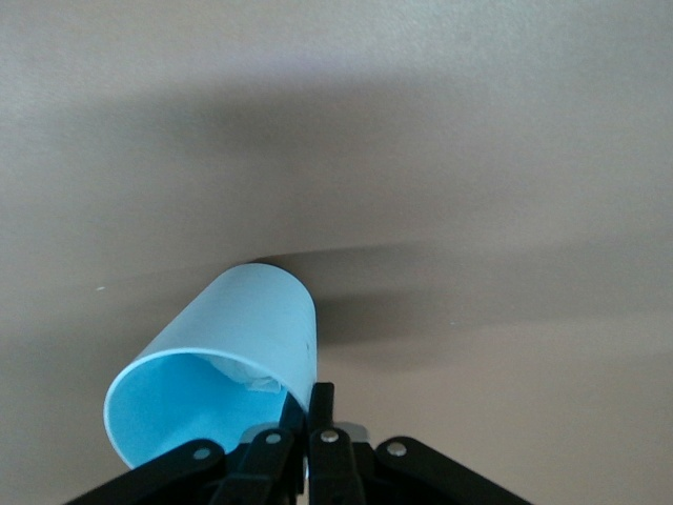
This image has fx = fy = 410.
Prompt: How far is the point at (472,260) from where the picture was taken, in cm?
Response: 19.9cm

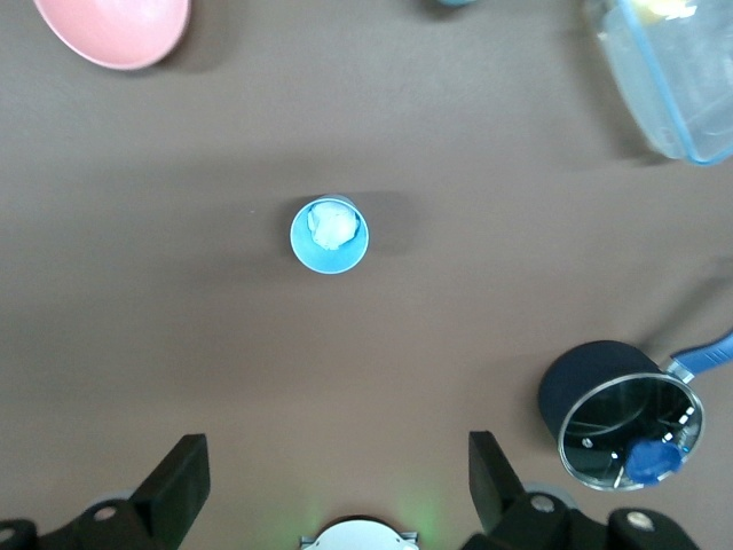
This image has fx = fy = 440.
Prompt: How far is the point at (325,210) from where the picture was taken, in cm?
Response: 48.9cm

